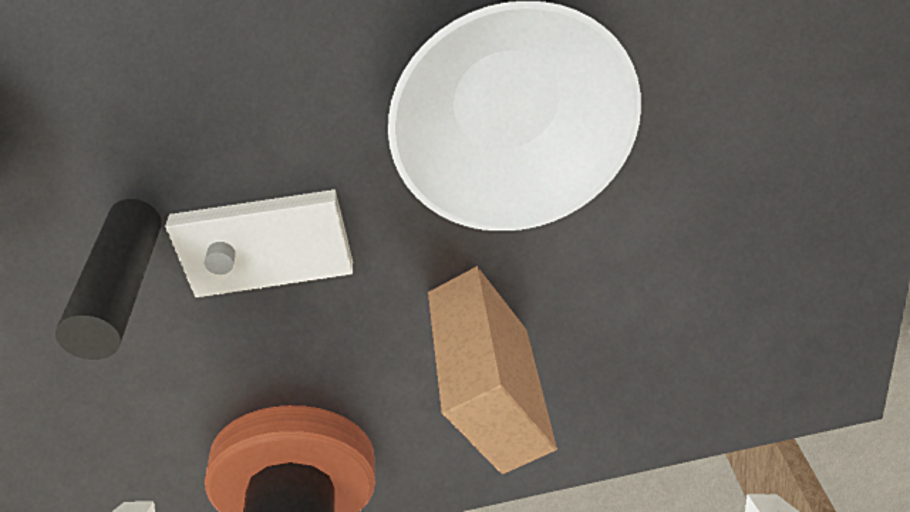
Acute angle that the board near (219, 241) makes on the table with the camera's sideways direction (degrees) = 6°
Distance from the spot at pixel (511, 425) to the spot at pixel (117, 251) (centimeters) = 17 centimeters
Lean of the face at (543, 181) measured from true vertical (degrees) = 50°
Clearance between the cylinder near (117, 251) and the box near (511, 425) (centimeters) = 12 centimeters
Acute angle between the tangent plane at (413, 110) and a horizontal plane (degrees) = 43°
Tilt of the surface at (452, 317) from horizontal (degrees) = 90°
